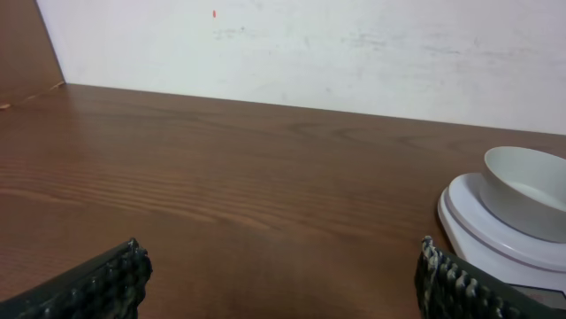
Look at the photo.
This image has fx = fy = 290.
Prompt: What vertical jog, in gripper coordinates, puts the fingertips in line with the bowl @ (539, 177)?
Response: down: 86 mm

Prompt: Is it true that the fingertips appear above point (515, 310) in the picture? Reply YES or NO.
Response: YES

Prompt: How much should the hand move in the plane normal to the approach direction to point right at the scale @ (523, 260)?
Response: right: 224 mm; down: 129 mm

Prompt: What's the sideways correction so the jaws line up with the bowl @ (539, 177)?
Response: right: 286 mm

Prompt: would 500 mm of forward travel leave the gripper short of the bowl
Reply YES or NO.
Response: NO

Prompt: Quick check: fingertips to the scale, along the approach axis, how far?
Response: 127 mm

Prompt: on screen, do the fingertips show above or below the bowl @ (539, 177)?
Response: below

